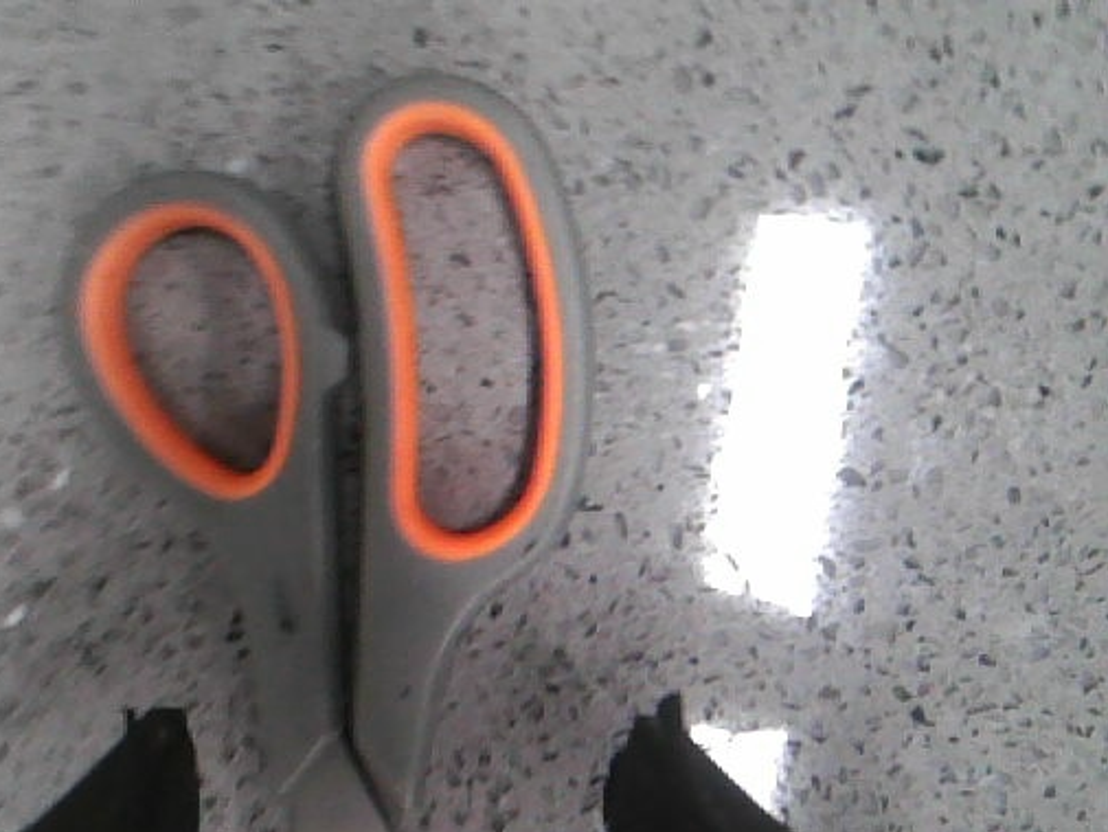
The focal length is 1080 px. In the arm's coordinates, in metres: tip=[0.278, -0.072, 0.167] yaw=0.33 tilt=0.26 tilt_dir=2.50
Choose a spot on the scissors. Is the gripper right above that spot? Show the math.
Scissors: at (365, 549)
Where the gripper would land: (444, 670)
Gap right in the image ≈ -0.012 m
Gap up in the image ≈ 0.017 m
Image right, in the arm's axes = (cos(yaw), sin(yaw)) = (cos(0.33), sin(0.33)) = (0.946, 0.324)
Image up, in the arm's axes = (-sin(yaw), cos(yaw)) = (-0.324, 0.946)
Move = gap right × image right + gap up × image up = -0.012 × (0.946, 0.324) + 0.017 × (-0.324, 0.946) = (-0.017, 0.012) m
Goal = tip + move = (0.278, -0.072) + (-0.017, 0.012) = (0.261, -0.060) m
Length of the move = √((-0.017)² + 0.012²) = 0.021 m
Lined up (within 0.02 m)? 0.021 ≥ 0.02, so no
